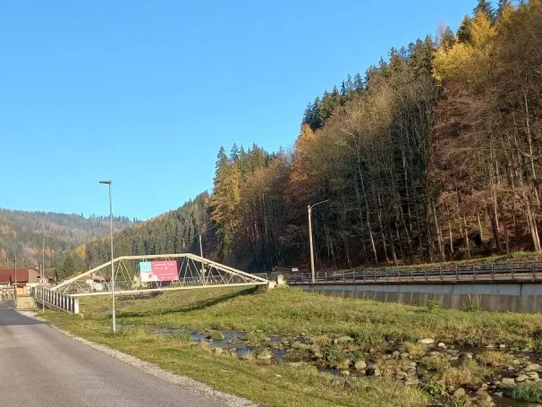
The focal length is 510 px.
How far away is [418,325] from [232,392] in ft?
57.6

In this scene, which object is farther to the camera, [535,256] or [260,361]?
[535,256]

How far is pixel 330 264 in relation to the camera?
240 feet

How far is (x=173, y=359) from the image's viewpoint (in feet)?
57.7

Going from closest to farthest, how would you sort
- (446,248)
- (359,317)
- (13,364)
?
(13,364) → (359,317) → (446,248)

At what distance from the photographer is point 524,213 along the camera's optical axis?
4121 cm

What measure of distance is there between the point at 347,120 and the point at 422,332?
38.2m

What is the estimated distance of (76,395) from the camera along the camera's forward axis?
12015 mm

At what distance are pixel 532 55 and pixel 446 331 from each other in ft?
70.0

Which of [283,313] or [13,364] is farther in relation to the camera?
[283,313]

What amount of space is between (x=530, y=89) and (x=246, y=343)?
26.4 metres

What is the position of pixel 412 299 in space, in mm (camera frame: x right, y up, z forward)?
(9762, -6584, 34935)

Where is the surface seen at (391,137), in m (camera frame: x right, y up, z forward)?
(12.84, 7.04, 54.59)

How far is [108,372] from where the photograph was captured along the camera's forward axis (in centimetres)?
1525

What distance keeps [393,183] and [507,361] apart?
123 feet

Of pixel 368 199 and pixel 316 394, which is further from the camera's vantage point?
pixel 368 199

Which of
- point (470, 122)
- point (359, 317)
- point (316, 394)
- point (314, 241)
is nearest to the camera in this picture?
point (316, 394)

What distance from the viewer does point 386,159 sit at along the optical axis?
5498 centimetres

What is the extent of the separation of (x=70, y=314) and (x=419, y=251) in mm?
36189

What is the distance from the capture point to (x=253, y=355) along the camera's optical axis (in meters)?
21.4

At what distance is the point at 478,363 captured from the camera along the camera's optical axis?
17981mm

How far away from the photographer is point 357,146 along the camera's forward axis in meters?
58.0

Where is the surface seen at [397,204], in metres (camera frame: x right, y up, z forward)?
(13.49, -0.10, 54.34)
